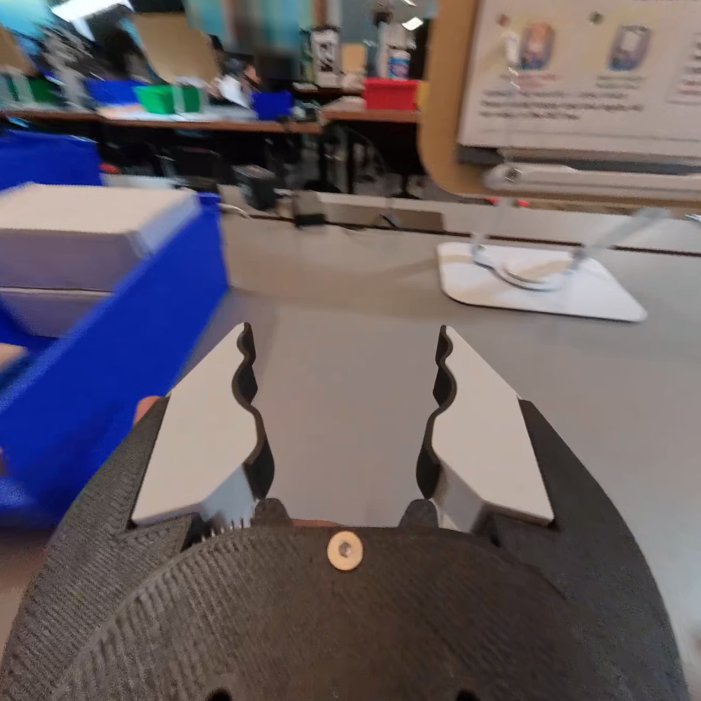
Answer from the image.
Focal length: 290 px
Question: depth check: the point at (102, 142) beyond the point at (461, 130)? Return JSON.
Answer: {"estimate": true}

Question: I want the one farther from the camera, the point at (1, 573) or the point at (372, 363). Return JSON.
Answer: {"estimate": "point at (372, 363)"}

Question: How far off is the point at (441, 371) from whoever took this picture? I need it in centimetres. Return JSON.
Answer: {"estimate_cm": 10.2}

